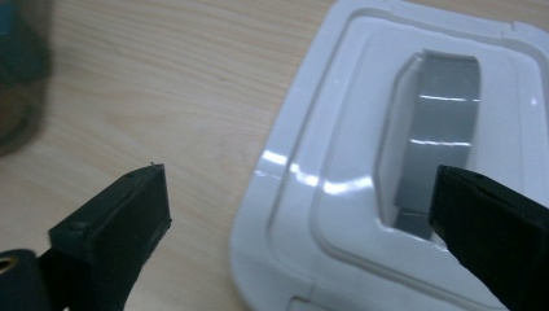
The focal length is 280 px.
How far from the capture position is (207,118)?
0.592 feet

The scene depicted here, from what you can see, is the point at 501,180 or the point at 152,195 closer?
the point at 152,195

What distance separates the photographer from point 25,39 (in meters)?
0.214

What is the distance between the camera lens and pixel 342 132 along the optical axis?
171 mm

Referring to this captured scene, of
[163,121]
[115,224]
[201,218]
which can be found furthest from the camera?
[163,121]

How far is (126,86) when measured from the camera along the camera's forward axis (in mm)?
193

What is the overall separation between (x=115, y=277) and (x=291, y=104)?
14.2cm

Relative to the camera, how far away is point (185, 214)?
151 millimetres

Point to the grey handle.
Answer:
(439, 130)

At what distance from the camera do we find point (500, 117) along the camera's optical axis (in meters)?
0.179

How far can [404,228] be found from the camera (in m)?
0.144

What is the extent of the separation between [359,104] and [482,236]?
122mm

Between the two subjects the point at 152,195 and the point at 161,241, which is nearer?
the point at 152,195

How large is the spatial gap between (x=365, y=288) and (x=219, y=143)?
111mm

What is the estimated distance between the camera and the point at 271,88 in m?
0.191

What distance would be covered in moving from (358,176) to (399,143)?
0.104ft

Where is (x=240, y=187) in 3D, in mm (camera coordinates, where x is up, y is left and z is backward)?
(-17, 19, -158)

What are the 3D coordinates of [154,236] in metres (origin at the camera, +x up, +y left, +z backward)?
(-0.022, 0.033, -0.078)
